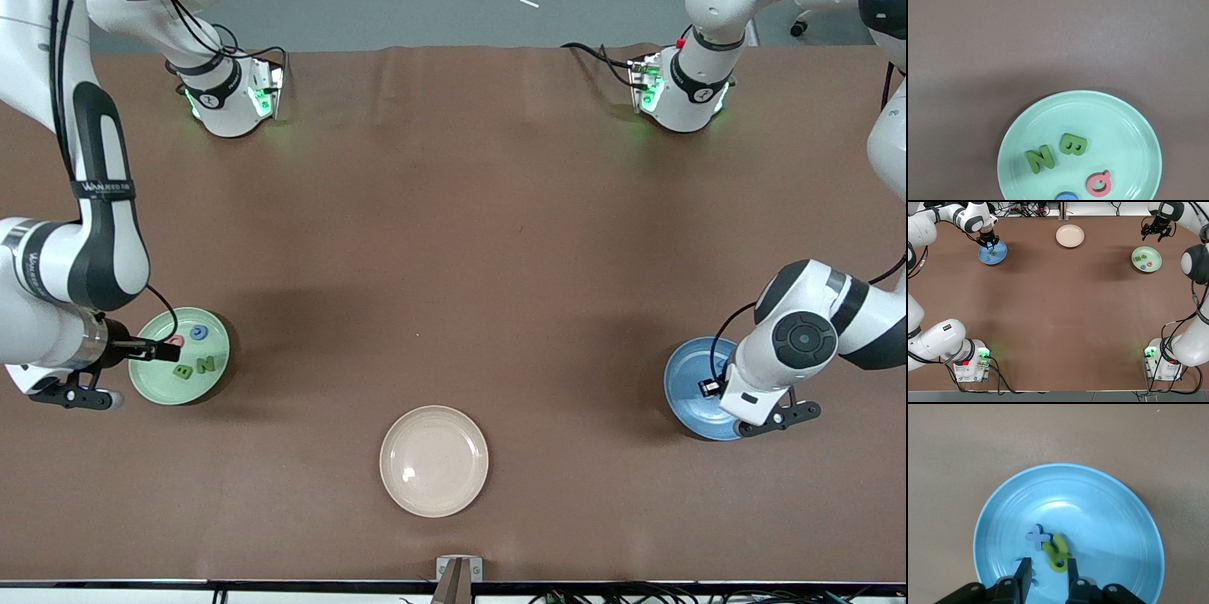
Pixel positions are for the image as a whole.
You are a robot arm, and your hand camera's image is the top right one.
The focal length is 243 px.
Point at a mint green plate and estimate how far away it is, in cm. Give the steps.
Position in the image: (1131, 136)
Endpoints: (997, 166), (1161, 166)
Size in pixels = 1161 - 997 = 164 px
Actual size ≈ 19.8 cm
Depth = focal length × actual size / size in pixels = 243 × 19.8 / 164 = 29.3 cm
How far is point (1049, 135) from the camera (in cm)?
30.3
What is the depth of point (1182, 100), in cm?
29.5
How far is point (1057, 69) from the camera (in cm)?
28.6
